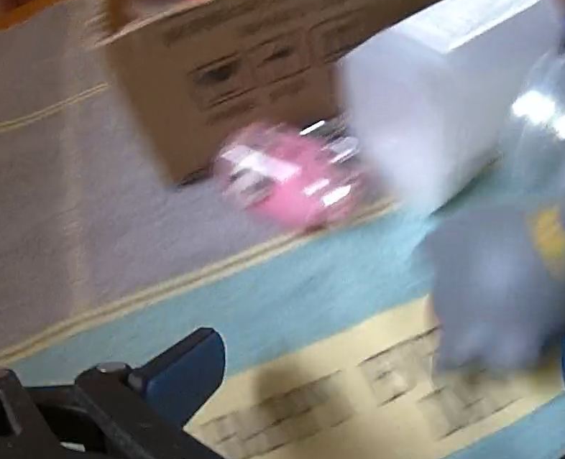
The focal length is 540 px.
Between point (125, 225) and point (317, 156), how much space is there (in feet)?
0.289

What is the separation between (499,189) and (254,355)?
0.357 feet

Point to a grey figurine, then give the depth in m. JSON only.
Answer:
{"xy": [508, 286], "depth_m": 0.128}

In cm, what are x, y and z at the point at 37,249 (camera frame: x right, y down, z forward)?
(-11.0, 0.9, 22.1)

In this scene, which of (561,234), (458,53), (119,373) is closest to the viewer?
(119,373)

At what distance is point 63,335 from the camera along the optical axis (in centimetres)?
19.2

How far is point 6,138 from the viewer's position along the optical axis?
0.899ft

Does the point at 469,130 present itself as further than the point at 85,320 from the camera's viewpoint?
No

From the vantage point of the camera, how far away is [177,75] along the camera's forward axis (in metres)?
0.184

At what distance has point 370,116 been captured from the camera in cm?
17.6

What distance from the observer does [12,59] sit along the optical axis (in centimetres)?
33.2

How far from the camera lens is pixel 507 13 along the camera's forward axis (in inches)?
6.39

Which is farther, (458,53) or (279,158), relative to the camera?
(279,158)

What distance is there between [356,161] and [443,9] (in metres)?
0.064

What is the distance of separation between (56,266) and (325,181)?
0.120 meters

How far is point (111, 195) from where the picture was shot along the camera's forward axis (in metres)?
0.231

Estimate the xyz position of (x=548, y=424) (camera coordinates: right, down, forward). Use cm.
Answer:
(7.6, 5.9, 13.7)

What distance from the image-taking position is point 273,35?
0.184m
